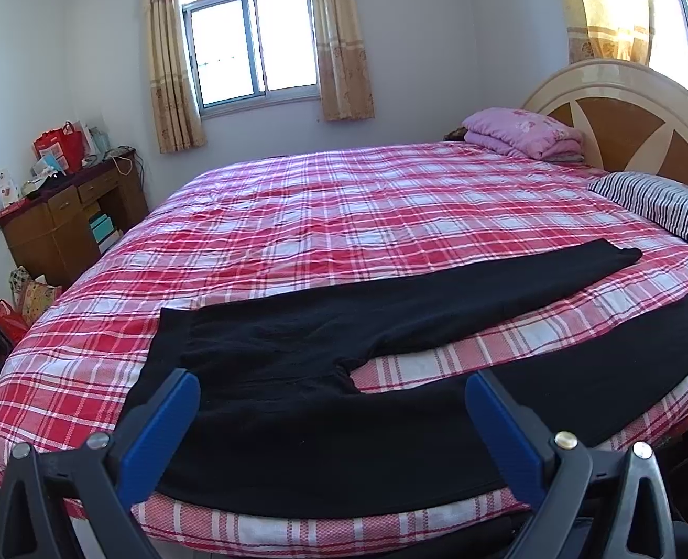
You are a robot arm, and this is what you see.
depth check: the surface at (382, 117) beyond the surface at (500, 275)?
yes
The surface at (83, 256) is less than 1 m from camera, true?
no
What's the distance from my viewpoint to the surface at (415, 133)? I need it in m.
2.22 m
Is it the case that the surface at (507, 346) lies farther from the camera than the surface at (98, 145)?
no
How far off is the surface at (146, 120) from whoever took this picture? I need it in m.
1.94 m
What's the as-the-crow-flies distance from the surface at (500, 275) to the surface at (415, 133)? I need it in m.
2.10 m
